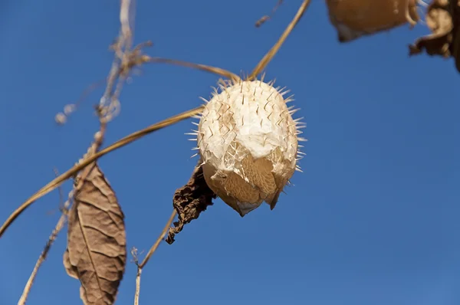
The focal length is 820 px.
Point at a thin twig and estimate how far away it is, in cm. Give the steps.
Pixel: (196, 67)
Opposite edges: (146, 57), (239, 77)
Size in the image = √((239 - 146)² + (77 - 57)²) = 95 px
Real size ≈ 3.4 cm
Distance from the camera = focal length × real size / size in the image = 820 × 3.4 / 95 = 29.3 cm
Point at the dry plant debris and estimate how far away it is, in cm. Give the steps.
Pixel: (190, 201)
Opposite edges: (169, 244), (202, 170)
Size in the image = √((202 - 169)² + (244 - 170)²) = 81 px
Real size ≈ 2.9 cm
Distance from the camera = focal length × real size / size in the image = 820 × 2.9 / 81 = 29.4 cm
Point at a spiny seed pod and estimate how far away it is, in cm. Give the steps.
Pixel: (248, 143)
Opposite edges: (247, 80), (248, 211)
Size in the image = √((248 - 247)² + (211 - 80)²) = 131 px
Real size ≈ 4.3 cm
Distance from the camera = focal length × real size / size in the image = 820 × 4.3 / 131 = 26.9 cm
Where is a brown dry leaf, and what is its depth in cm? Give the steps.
Pixel: (96, 239)
Opposite edges: (93, 164), (99, 303)
Size in the image = √((99 - 93)² + (303 - 164)²) = 139 px
Real size ≈ 5.7 cm
Distance from the camera = focal length × real size / size in the image = 820 × 5.7 / 139 = 33.6 cm
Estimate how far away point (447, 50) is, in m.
0.241
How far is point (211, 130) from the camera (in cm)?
27.2
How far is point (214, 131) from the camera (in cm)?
27.2
